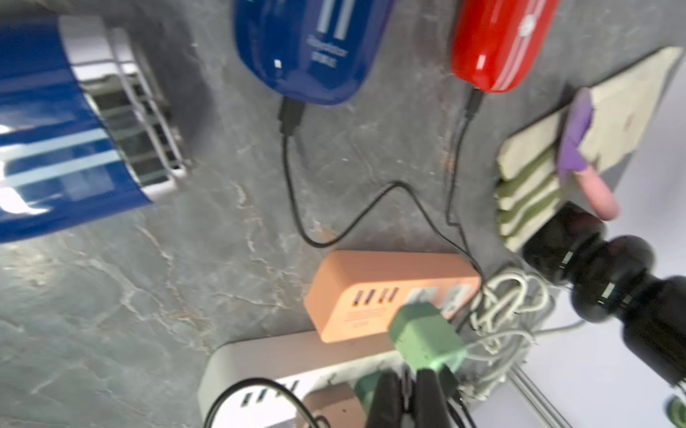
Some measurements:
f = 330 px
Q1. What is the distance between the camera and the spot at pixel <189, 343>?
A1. Roughly 0.211 meters

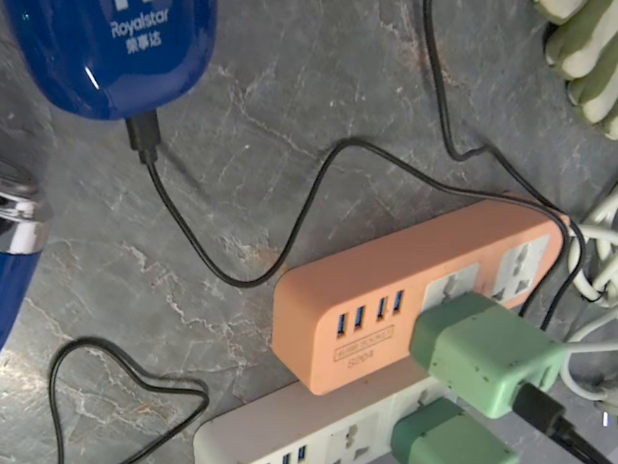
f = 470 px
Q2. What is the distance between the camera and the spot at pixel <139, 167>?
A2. Roughly 0.159 meters

